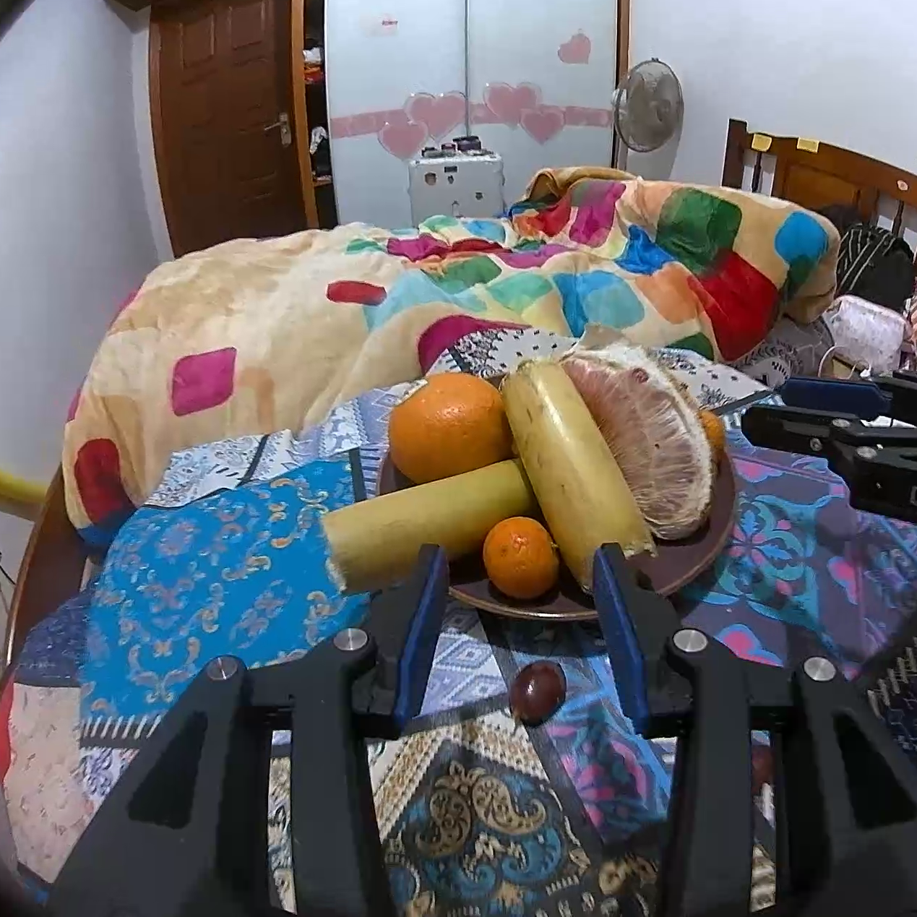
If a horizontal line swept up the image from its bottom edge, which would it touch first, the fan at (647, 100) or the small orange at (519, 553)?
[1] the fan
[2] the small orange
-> 2
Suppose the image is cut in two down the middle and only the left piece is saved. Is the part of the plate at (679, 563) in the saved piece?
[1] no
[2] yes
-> 1
